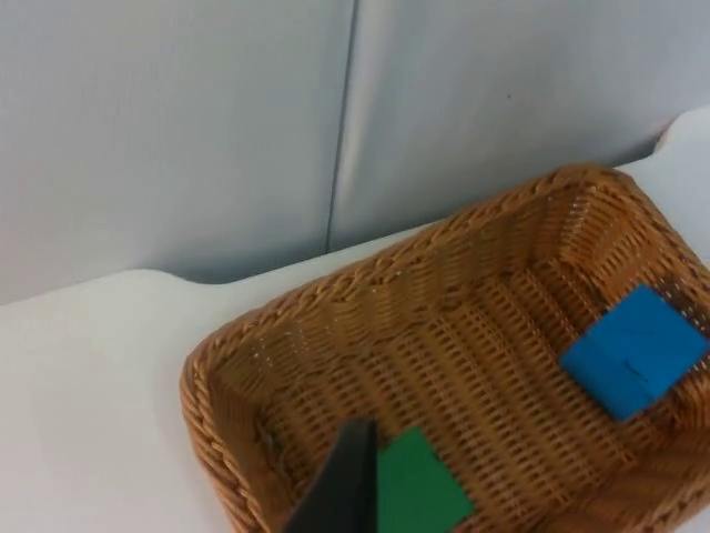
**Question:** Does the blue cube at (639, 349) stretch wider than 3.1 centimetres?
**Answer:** yes

